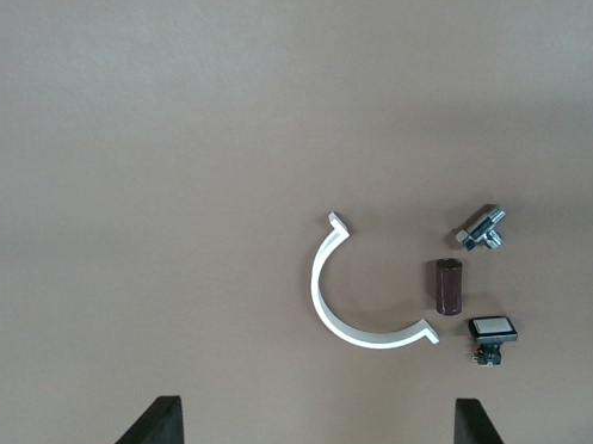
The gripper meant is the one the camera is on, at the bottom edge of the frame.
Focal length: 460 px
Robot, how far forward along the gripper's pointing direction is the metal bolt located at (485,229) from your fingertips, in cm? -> 35.3 centimeters
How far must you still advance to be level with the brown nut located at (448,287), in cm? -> 36.6 centimeters
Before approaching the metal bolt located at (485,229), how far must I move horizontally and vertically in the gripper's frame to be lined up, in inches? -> right: 6.4 inches, up: 2.1 inches
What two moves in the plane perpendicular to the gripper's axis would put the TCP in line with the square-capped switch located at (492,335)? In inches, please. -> right: 7.1 inches, down: 2.9 inches
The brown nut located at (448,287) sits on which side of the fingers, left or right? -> right
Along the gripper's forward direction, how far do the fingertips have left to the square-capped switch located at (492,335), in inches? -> 14.8 inches
